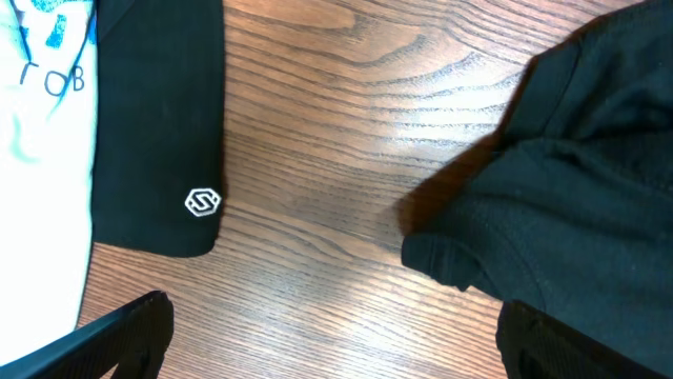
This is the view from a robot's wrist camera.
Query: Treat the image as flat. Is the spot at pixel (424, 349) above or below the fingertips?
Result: below
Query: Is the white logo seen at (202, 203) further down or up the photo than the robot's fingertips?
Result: up
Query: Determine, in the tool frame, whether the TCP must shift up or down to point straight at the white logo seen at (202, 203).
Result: down
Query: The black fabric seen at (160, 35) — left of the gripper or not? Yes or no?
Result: yes
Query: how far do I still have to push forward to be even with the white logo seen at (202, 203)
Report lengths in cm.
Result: 10.5 cm
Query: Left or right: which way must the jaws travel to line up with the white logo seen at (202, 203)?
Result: left
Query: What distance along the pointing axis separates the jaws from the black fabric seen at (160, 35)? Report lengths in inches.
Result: 5.4 in
